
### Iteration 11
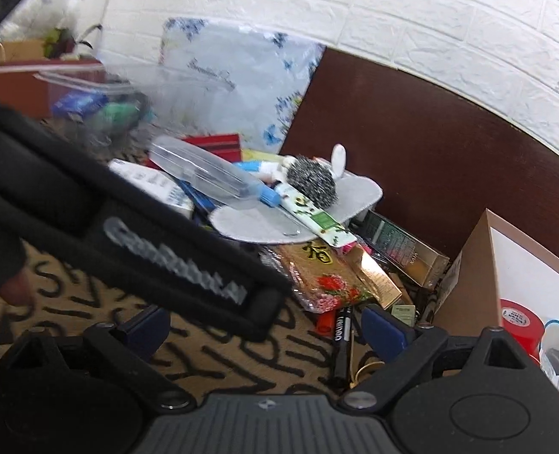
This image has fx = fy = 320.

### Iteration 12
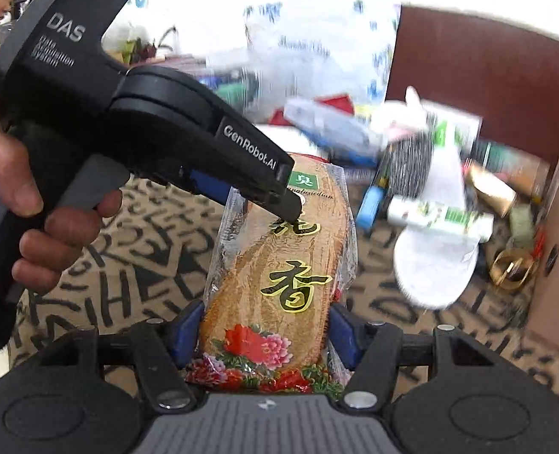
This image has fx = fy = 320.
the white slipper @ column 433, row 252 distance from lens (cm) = 25.4
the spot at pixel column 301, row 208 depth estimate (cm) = 13.9
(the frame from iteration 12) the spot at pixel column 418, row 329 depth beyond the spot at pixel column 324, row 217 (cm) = 5.6
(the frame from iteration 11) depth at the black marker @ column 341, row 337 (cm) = 23.8
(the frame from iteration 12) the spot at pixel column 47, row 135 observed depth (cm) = 9.1
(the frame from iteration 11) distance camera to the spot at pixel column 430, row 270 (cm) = 29.0
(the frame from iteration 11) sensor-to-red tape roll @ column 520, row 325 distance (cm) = 21.2
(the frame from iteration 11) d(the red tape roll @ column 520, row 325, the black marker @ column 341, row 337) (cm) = 16.7
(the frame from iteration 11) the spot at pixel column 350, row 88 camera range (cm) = 42.8
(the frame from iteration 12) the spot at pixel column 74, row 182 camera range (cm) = 10.9
